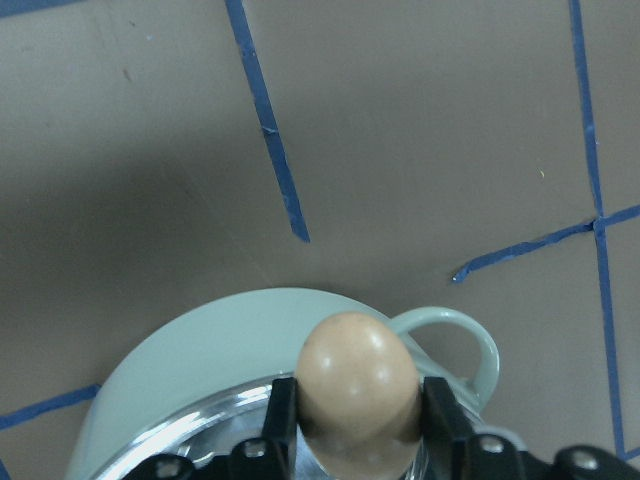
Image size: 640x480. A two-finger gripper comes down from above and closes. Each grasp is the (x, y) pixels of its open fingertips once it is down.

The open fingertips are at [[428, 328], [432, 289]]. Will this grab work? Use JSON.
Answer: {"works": true}

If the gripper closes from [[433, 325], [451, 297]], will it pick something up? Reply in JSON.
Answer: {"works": true}

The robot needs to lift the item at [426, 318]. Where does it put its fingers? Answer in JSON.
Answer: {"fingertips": [[447, 333], [467, 299]]}

